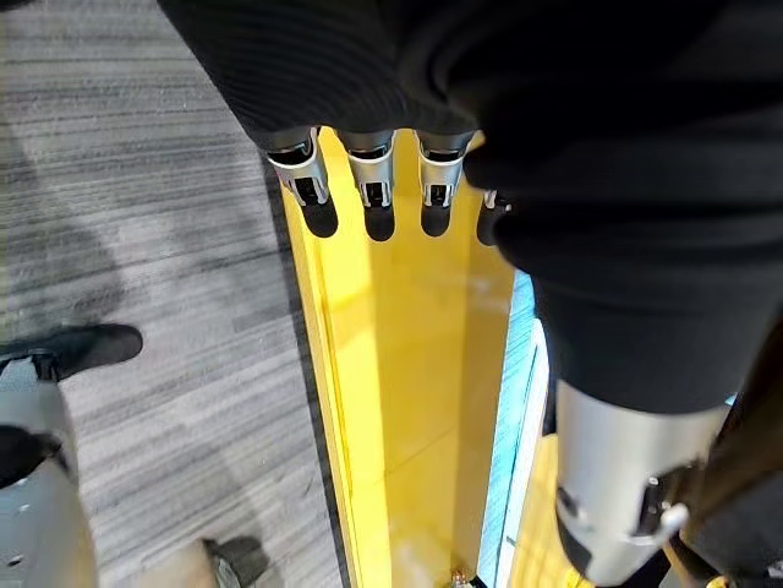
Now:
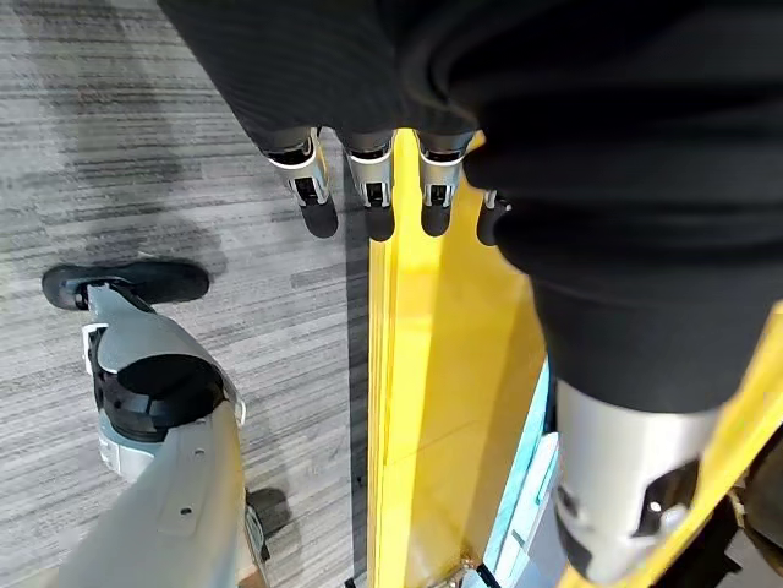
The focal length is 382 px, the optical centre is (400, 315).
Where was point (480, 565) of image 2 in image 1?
[473, 578]
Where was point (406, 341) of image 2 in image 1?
[350, 373]
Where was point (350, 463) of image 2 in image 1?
[325, 498]
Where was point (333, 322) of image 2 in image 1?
[284, 361]
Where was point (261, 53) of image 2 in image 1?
on the gripper
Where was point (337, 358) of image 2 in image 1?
[293, 395]
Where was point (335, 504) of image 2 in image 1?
[316, 541]
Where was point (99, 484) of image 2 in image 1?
hidden
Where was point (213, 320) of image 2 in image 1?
[153, 377]
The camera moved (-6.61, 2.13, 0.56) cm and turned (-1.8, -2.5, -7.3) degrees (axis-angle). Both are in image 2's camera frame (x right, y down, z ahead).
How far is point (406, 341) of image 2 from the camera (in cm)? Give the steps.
Same point in image 1: (350, 373)
Lens distortion: small
With the camera's turn undone = (350, 373) rotated by (1.8, 2.5, 7.3) degrees = (361, 355)
Shift in x = 361 - 406 = -45 px
Pixels from centre = 361 - 400 = -39 px
Depth = (focal length * move right - pixels from centre * move ahead) / shift = (382 * (-6.61) - (-39) * 0.56) / (-45) = (-2525.02 - (-21.84)) / (-45) = -2503.18 / (-45) = 55.6 cm
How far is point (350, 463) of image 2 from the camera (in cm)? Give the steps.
Same point in image 1: (325, 498)
Lens distortion: small
With the camera's turn undone = (325, 498) rotated by (1.8, 2.5, 7.3) degrees = (322, 472)
Shift in x = 322 - 350 = -28 px
Pixels from centre = 322 - 400 = -78 px
Depth = (focal length * move right - pixels from centre * move ahead) / shift = (382 * (-6.61) - (-78) * 0.56) / (-28) = (-2525.02 - (-43.68)) / (-28) = -2481.34 / (-28) = 88.6 cm
